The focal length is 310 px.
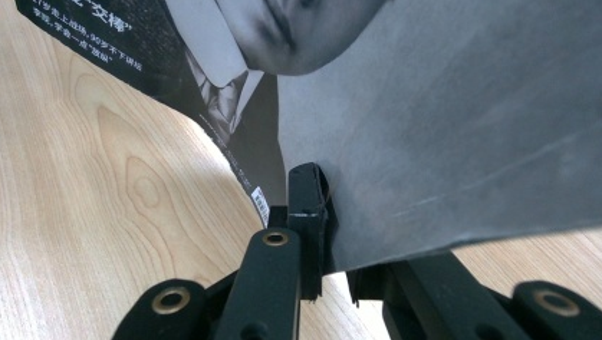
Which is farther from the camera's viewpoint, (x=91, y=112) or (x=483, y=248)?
(x=91, y=112)

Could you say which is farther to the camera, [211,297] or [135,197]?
[135,197]

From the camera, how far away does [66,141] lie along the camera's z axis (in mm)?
217

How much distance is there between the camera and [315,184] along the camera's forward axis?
88mm

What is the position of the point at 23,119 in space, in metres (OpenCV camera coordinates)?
(-0.203, -0.037, 0.226)

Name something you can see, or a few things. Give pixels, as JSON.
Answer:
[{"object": "grey cover", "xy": [441, 105]}]

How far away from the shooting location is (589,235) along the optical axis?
19.6 cm

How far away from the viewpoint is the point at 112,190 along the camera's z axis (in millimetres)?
198

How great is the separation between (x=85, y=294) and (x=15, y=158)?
115 mm

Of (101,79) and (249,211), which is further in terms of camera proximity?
(101,79)

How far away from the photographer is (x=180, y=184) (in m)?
0.20

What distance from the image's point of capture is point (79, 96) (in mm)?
239

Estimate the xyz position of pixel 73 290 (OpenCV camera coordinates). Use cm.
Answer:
(-12.3, 6.5, 16.8)

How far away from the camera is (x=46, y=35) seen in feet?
0.91

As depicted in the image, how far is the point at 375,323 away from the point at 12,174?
0.803ft

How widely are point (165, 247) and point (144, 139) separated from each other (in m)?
0.08

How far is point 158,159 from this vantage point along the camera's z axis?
21.0cm
